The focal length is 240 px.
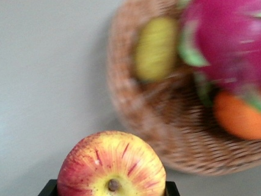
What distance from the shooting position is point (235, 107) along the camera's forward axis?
250 millimetres

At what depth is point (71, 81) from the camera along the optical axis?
11.46 inches

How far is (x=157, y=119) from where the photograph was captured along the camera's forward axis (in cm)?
27.4

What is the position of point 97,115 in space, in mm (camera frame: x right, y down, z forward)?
(-42, 21, 298)

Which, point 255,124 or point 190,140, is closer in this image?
point 255,124

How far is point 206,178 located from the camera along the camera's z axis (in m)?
0.324

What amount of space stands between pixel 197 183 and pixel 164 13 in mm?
225

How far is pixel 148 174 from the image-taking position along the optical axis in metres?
0.133

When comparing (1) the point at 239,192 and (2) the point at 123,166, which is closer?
(2) the point at 123,166

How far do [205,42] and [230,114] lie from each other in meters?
0.086

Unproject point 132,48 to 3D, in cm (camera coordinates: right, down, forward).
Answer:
(0.2, -5.0, 24.7)

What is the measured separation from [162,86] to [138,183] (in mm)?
169

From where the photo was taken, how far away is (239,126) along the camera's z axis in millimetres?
256

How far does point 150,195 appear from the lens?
13.2cm

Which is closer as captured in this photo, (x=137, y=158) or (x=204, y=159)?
(x=137, y=158)

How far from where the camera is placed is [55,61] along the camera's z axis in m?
0.287

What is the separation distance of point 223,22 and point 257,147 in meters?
0.155
